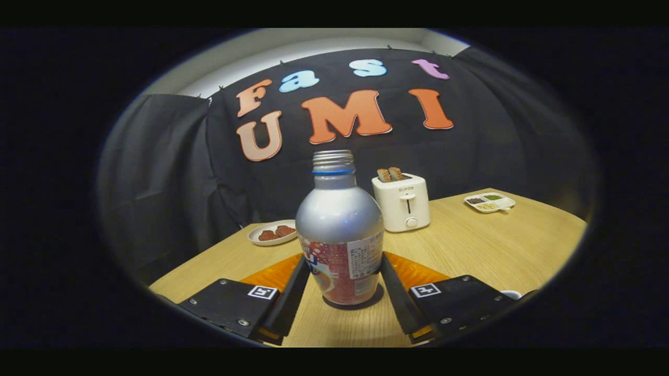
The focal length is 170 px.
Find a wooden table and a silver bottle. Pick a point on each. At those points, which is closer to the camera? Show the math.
Wooden table: at (470, 245), depth ≈ 27.7 cm
Silver bottle: at (339, 230), depth ≈ 10.4 cm
Depths: 10.4 < 27.7
Closer to the camera: silver bottle
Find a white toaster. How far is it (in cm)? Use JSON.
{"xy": [403, 203], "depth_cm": 43.2}
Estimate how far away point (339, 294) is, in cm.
12.7
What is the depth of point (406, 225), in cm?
43.7
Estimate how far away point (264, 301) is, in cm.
6.4
